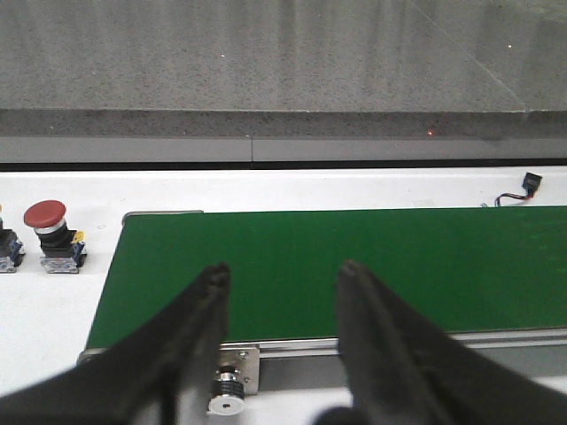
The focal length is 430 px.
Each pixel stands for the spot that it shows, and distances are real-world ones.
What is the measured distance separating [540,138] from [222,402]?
22.43 inches

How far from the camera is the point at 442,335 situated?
0.083 m

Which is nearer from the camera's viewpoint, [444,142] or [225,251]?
[225,251]

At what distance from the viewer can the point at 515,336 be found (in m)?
0.347

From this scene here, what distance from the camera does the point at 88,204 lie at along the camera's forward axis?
549 millimetres

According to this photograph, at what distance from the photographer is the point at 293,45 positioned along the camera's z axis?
77.0cm

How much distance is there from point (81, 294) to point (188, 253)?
13.2cm

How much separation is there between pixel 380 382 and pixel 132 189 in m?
0.539

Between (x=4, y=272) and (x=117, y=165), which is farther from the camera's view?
(x=117, y=165)

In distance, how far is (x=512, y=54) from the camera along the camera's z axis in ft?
2.522

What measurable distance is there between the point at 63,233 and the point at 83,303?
0.237 ft

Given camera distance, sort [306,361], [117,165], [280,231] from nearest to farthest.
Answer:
1. [306,361]
2. [280,231]
3. [117,165]

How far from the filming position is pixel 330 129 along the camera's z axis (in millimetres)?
588

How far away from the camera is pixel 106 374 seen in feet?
0.220

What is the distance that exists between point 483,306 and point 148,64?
1.855ft

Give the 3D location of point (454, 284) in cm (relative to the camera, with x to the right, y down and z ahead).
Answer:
(14.7, 8.0, 37.9)

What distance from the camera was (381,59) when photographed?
2.396 ft

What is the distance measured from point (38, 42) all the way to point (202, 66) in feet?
0.955

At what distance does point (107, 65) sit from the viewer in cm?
66.1

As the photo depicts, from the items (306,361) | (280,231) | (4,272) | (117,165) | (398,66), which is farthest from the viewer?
(398,66)

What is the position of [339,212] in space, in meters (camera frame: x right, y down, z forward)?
(0.058, 0.021, 0.449)

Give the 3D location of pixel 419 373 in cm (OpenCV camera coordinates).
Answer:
(2.3, 3.0, 7.3)

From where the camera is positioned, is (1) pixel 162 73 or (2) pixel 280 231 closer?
(2) pixel 280 231
